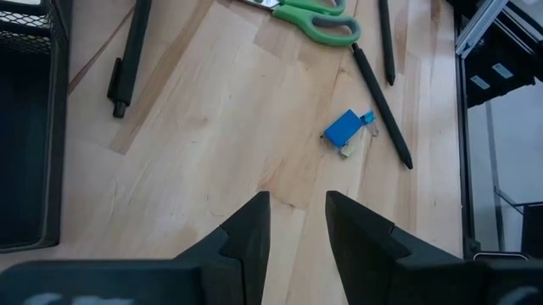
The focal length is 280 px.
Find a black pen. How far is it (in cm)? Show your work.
Pixel: (402, 149)
Endpoints: (354, 44), (411, 168)
Size in pixels = sqrt((411 - 354)^2 + (168 - 44)^2) = 136 px
True size: about 14.5 cm
Depth = focal length * true size / size in pixels = 280 * 14.5 / 136 = 29.9 cm
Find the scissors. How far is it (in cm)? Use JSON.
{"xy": [310, 15], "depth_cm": 27.1}
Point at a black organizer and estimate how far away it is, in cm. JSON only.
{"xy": [35, 24], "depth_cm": 14.5}
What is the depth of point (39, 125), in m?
0.15
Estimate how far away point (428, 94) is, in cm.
33.8
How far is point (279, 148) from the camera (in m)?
0.22
